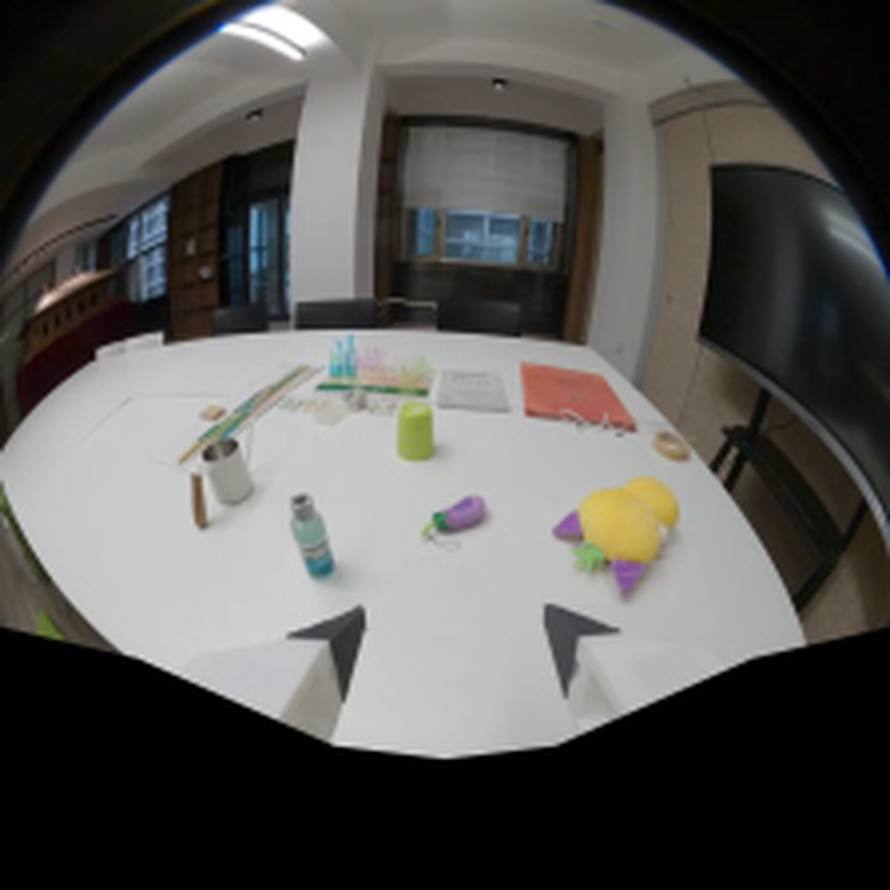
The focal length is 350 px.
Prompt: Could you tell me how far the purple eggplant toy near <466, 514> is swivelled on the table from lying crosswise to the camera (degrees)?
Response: 26

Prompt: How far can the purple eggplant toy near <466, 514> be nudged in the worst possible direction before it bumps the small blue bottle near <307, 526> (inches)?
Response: 5.2

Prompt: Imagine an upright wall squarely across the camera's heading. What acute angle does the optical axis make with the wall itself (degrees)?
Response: 58

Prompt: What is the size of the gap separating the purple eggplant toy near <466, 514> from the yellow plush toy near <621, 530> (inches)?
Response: 4.3

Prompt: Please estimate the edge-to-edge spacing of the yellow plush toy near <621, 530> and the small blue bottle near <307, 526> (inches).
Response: 11.8

